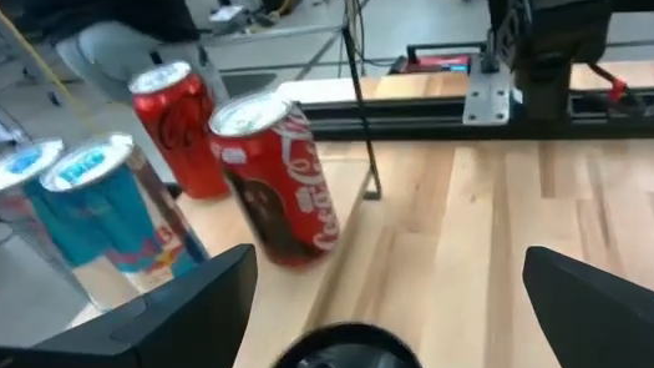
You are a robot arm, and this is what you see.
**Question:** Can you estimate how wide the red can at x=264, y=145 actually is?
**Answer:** 6.1 cm

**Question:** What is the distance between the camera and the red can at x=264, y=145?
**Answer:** 24.3 cm

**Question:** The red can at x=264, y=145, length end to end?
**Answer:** 12.5 cm

